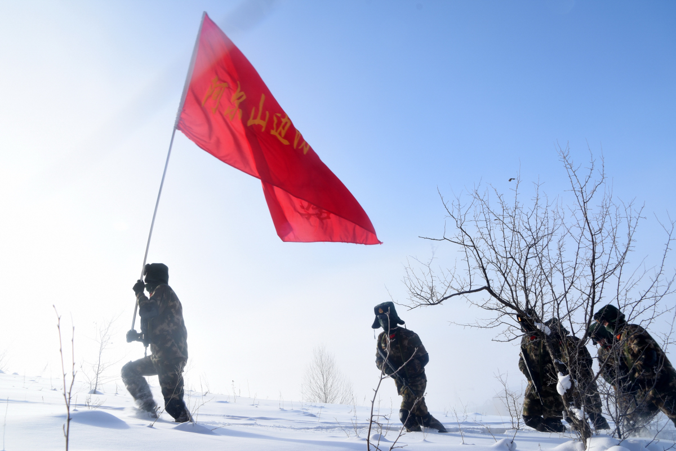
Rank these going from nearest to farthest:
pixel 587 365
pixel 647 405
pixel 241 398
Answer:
pixel 587 365 < pixel 647 405 < pixel 241 398

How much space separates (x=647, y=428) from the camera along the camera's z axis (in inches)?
214

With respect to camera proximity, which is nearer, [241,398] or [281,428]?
[281,428]

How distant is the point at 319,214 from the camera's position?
209 inches

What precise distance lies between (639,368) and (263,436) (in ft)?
15.4

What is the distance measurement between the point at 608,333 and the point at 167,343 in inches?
223

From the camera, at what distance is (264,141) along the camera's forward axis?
5074 mm

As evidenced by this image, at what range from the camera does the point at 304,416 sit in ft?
22.6

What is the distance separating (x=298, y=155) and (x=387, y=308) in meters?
2.48

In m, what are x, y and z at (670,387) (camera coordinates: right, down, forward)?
(4.18, 2.03, 5.18)

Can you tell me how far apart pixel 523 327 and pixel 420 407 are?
172cm

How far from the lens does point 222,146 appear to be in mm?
4770

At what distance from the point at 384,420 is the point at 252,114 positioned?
17.6ft

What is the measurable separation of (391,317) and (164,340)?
9.80 ft

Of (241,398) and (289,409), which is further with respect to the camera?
(241,398)

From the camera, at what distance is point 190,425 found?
3.82 m

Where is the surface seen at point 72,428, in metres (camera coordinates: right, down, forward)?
(-1.83, 1.40, 2.83)

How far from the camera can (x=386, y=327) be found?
18.8 ft

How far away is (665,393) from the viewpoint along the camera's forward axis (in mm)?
5172

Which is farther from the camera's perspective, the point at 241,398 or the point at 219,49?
the point at 241,398

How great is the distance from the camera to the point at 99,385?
358 inches

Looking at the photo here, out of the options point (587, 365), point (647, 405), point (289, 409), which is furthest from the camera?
point (289, 409)

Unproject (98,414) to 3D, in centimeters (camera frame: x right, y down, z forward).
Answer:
(-191, 151, 328)
